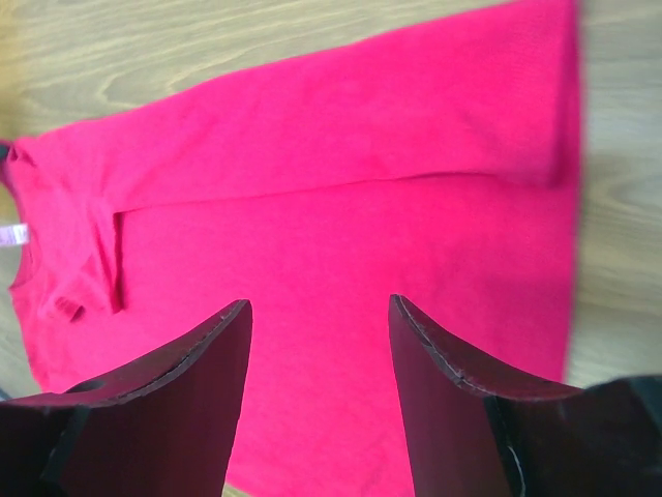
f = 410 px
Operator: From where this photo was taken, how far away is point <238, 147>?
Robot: around 31.7 cm
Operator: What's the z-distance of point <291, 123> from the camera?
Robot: around 28.6 cm
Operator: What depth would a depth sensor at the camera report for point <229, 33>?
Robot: around 31.6 cm
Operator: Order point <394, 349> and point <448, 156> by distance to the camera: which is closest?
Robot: point <394, 349>
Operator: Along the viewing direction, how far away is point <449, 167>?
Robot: around 23.4 cm
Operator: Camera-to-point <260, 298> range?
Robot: around 33.0 cm
